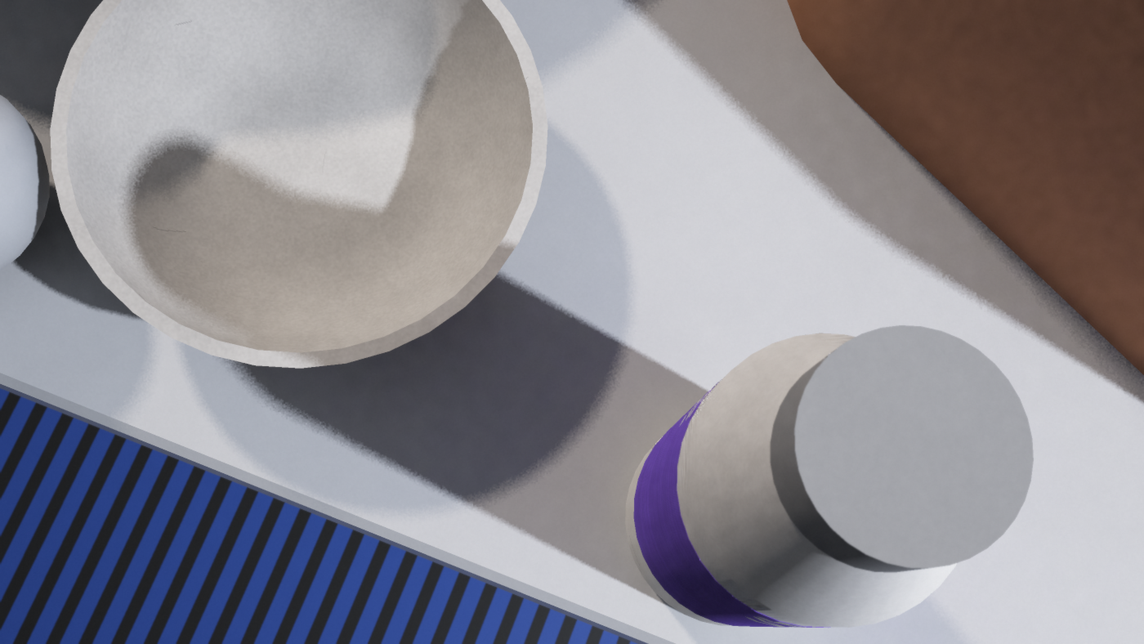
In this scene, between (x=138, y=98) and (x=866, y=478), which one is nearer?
(x=866, y=478)

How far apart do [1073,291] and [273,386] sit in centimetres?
17.5

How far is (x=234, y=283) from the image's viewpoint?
0.856 feet

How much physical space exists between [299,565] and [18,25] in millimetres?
950

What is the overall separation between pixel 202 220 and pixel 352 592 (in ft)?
3.126

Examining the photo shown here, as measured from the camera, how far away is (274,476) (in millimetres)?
259

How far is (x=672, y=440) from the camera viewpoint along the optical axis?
0.213 m

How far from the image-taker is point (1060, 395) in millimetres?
277

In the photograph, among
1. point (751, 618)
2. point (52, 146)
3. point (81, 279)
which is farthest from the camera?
point (81, 279)

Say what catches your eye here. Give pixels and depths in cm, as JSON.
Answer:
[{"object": "bottle", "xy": [831, 480], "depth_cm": 15.2}]

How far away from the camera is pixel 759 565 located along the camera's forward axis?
6.96 inches

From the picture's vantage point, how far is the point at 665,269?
0.907 ft

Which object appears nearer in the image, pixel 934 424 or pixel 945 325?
pixel 934 424

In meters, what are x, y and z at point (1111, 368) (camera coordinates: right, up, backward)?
(0.120, -0.010, -0.279)

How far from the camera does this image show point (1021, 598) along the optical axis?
0.872 ft

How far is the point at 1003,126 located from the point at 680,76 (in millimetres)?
73

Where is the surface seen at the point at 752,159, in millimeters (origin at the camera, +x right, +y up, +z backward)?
(41, 37, -284)

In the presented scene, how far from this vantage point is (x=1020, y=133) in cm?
25.1
